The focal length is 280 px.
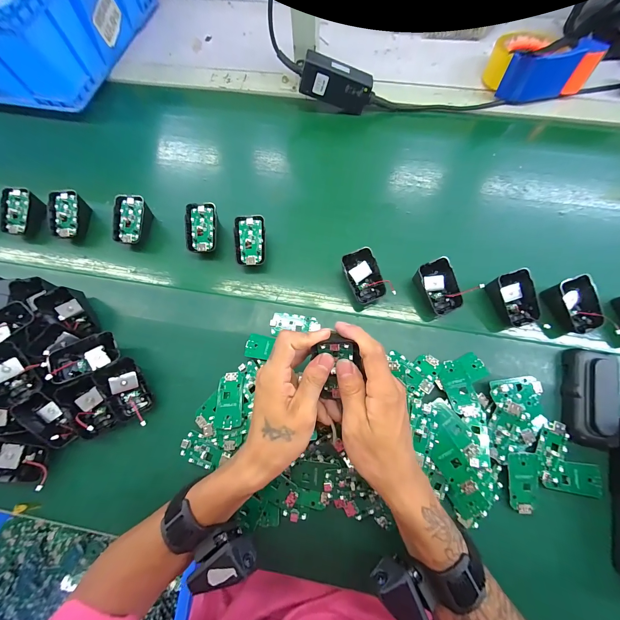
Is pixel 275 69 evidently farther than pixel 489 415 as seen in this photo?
Yes

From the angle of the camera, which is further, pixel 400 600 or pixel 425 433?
pixel 425 433

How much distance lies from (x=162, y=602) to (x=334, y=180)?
909mm

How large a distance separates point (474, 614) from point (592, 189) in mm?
568

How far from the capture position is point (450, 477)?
290mm

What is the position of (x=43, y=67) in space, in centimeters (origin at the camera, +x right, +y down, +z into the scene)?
(-43.0, -39.1, 44.4)

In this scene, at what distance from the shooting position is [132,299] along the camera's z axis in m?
0.393

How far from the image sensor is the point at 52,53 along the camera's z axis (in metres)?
0.442

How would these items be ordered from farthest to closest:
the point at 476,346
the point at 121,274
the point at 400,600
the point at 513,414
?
the point at 121,274
the point at 476,346
the point at 513,414
the point at 400,600

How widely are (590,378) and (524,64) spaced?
0.494 m

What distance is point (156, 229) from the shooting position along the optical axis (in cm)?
43.2

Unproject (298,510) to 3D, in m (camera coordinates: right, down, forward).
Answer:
(-0.013, 0.224, 0.308)

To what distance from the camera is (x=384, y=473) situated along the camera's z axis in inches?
8.90

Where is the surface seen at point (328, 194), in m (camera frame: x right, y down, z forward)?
(0.036, -0.226, 0.538)

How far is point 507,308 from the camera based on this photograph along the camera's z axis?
0.358 metres

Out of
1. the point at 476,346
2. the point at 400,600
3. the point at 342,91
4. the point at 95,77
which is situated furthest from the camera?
the point at 95,77

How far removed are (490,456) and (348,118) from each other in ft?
1.894

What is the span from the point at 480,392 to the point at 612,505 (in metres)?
0.174

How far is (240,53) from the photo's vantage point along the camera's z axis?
0.558 meters

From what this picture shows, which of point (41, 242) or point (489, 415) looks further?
point (41, 242)

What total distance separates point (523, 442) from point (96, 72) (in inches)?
35.26

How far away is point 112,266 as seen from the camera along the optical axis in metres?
0.413

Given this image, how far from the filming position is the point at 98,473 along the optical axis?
325 millimetres
